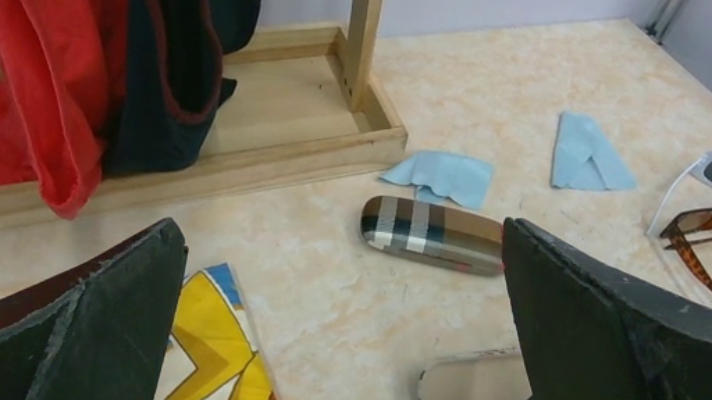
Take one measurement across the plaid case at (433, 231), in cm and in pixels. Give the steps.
Actual size ≈ 6.0 cm
Edge pixels: (426, 263), (439, 206)
Size in pixels = √((439 - 426)² + (263 - 206)²) = 58 px
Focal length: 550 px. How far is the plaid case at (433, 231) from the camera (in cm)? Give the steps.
Depth = focal length · actual size / size in pixels = 550 · 6.0 / 58 = 56.9 cm
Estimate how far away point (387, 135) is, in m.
0.60
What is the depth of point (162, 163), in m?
0.47
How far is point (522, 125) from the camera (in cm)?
72.1
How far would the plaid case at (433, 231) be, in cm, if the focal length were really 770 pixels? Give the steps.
Depth = focal length · actual size / size in pixels = 770 · 6.0 / 58 = 79.7 cm
